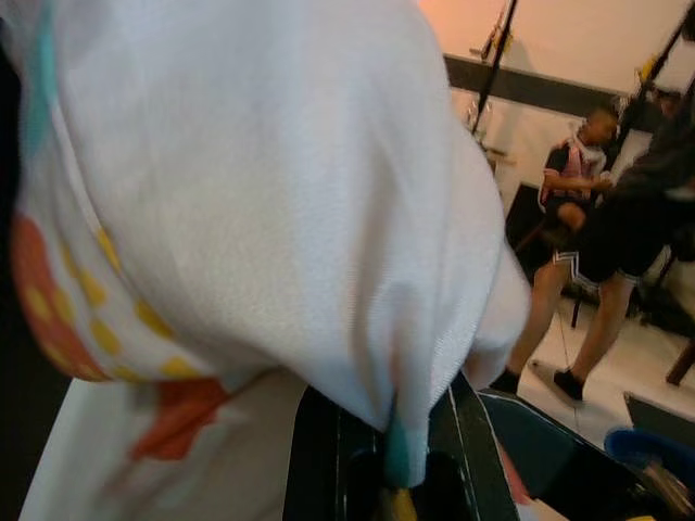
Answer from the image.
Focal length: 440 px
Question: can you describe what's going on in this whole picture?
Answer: a big piece of white fabric with teal trim and an orange and yellow patterned part fills most of the view, right up close to a dark gripper. in the background on the right, someone in black shorts is standing and another person is sitting by a pale wall. the floor there is light tile, and there's a blue container near the bottom right corner.

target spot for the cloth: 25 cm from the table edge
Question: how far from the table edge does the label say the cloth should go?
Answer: 25 cm

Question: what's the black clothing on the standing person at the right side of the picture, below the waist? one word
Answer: shorts

Question: please estimate depth for point (219, 308)
In centimeters, please. Just the number.
Answer: 7.2

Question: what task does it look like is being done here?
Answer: handling a piece of white fabric

Question: Guess how far the point at pixel (272, 216) is from the lens. In centimeters, please. Just the number.
Answer: 7.5

